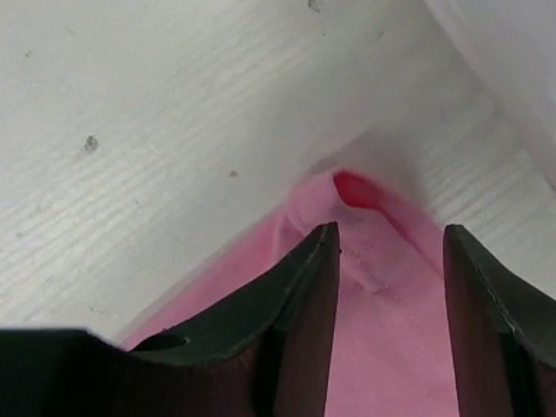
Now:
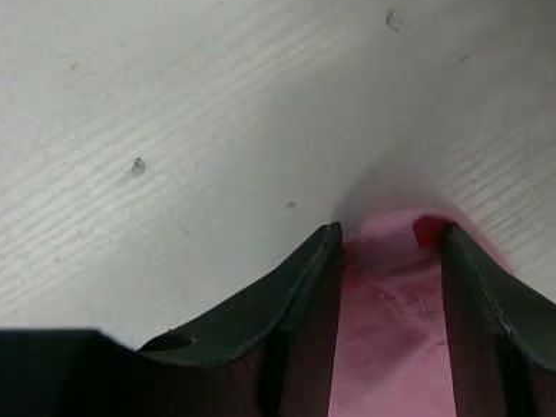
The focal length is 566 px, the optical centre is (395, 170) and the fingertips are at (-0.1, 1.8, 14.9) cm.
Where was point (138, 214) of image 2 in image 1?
[93, 188]
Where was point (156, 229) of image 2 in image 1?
[111, 202]
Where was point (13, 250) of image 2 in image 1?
out of view
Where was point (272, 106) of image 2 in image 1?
[212, 85]
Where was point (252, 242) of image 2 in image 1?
[199, 212]
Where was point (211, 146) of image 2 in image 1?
[157, 123]
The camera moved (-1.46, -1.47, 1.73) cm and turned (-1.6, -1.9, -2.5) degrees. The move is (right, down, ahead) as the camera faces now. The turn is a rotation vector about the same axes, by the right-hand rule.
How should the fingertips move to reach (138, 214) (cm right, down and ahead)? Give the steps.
Match in image 1: (93, 188)
Lens distortion: small
Without the rotation = (93, 188) rotated by (1.6, 1.9, 2.5) degrees = (117, 159)
Parallax in y = 159 - 214 = -55 px
Pixels from centre = 159 - 170 = -11 px
Depth = (focal length × move down - pixels from centre × move ahead) / parallax = (566 × (-1.47) - (-11) × 1.73) / (-55) = (-832.02 - (-19.03)) / (-55) = -812.99 / (-55) = 14.8 cm
Right of the camera = (x - centre x) × depth / focal length = (138 - 395) × 14.8 / 566 = -6.7 cm
Down from the camera = (y - centre y) × depth / focal length = (214 - 170) × 14.8 / 566 = 1.2 cm
From the fingertips = (right, down, depth) - fingertips = (-6.7, 1.2, 14.8) - (-0.1, 1.8, 14.9) = (-6.6, -0.6, -0.1) cm
If I closed now, would that point be between the fingertips? no
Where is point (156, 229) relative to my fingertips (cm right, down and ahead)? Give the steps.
Match in image 1: (111, 202)
Lens distortion: small
Without the rotation = (111, 202) rotated by (1.6, 1.9, 2.5) degrees = (134, 174)
Parallax in y = 174 - 229 = -55 px
Pixels from centre = 174 - 170 = 4 px
Depth = (focal length × move down - pixels from centre × move ahead) / parallax = (566 × (-1.47) - 4 × 1.73) / (-55) = (-832.02 - 6.92) / (-55) = -838.94 / (-55) = 15.3 cm
Right of the camera = (x - centre x) × depth / focal length = (156 - 395) × 15.3 / 566 = -6.5 cm
Down from the camera = (y - centre y) × depth / focal length = (229 - 170) × 15.3 / 566 = 1.6 cm
From the fingertips = (right, down, depth) - fingertips = (-6.5, 1.6, 15.3) - (-0.1, 1.8, 14.9) = (-6.4, -0.2, 0.4) cm
If I closed now, would that point be between the fingertips? no
